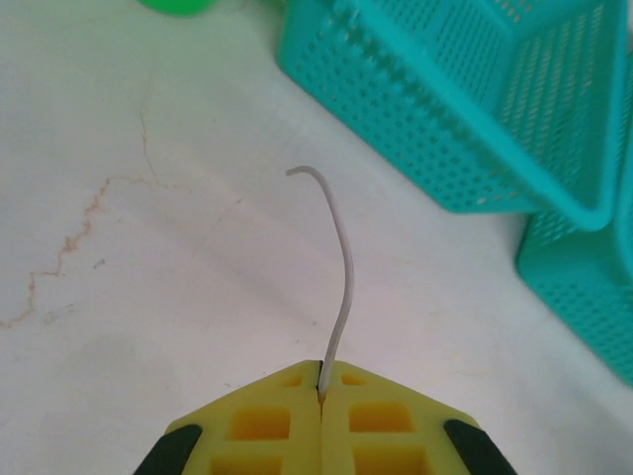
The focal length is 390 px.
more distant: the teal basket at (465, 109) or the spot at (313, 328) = the spot at (313, 328)
